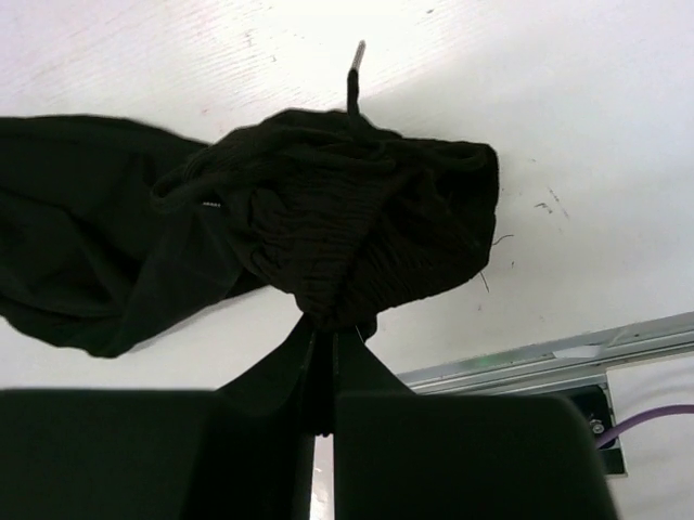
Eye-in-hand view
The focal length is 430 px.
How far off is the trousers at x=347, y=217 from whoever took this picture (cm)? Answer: 14 cm.
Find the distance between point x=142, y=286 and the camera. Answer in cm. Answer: I'd say 40 cm.
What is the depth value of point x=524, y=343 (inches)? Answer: Somewhere near 16 in.
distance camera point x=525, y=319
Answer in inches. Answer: The camera is 15 in from point x=525, y=319.
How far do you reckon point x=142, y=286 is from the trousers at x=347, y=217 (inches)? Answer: It comes to 13 in.
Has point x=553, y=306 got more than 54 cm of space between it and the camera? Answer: no
